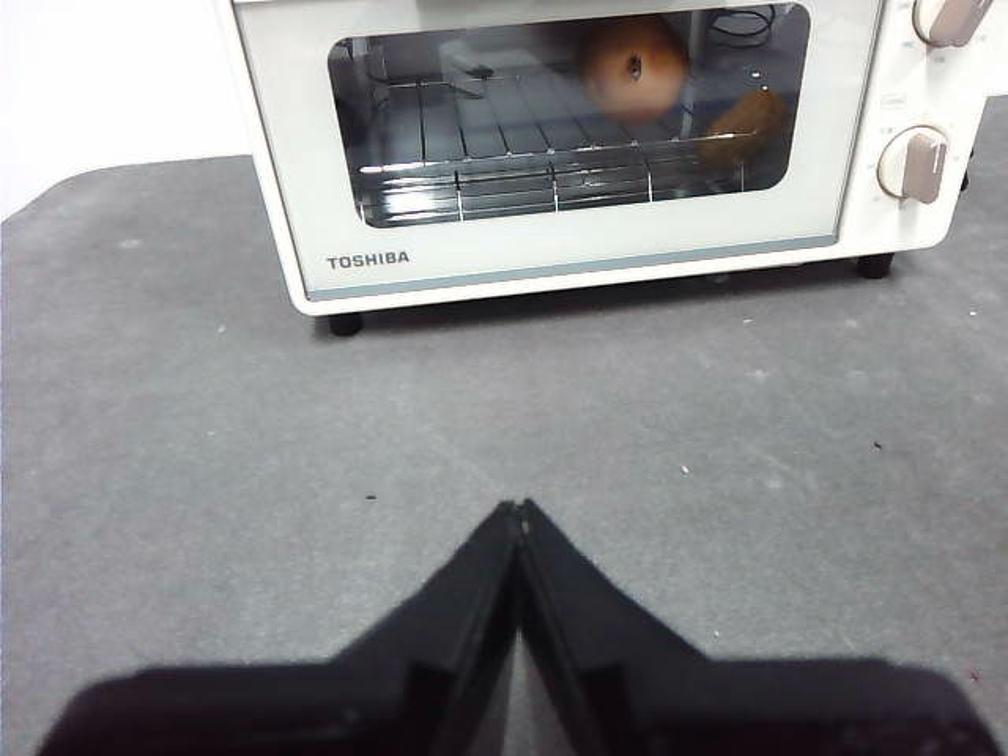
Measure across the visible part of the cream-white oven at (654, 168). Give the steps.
Actual span ~ 35.8 cm
Edge pixels: (255, 168), (967, 168)
Apparent span = 967 - 255 = 712 px
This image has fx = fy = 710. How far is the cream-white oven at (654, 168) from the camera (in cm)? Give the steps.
Distance from the camera = focal length * actual span / apparent span = 710 * 35.8 / 712 = 35.7 cm
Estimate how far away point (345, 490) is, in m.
0.31
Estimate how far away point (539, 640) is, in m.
0.10
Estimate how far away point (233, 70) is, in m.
0.31
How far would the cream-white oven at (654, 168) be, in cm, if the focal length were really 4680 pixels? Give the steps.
Distance from the camera = focal length * actual span / apparent span = 4680 * 35.8 / 712 = 235.3 cm
